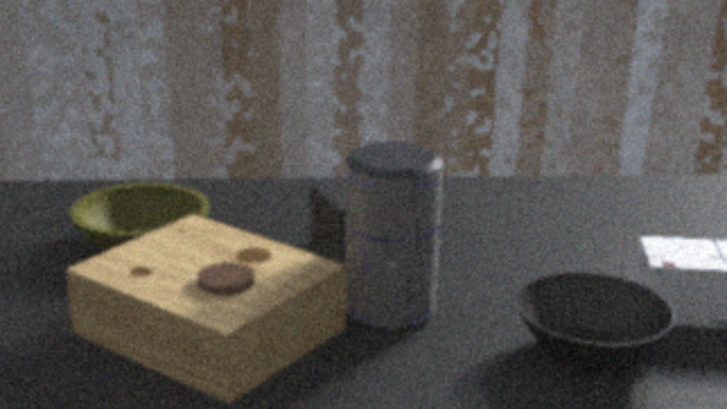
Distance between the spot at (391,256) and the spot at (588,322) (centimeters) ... 15.3
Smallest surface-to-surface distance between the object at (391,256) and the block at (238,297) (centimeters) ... 0.7
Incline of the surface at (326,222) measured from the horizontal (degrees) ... 90
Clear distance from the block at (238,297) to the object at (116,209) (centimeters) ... 1.7
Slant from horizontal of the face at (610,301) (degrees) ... 56
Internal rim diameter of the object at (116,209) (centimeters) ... 10.1
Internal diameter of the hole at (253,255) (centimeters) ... 2.7
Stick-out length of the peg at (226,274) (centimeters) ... 0.6
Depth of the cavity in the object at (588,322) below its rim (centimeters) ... 3.3
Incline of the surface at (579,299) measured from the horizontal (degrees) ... 55
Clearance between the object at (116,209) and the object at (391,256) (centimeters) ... 14.3
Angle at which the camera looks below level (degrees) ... 22
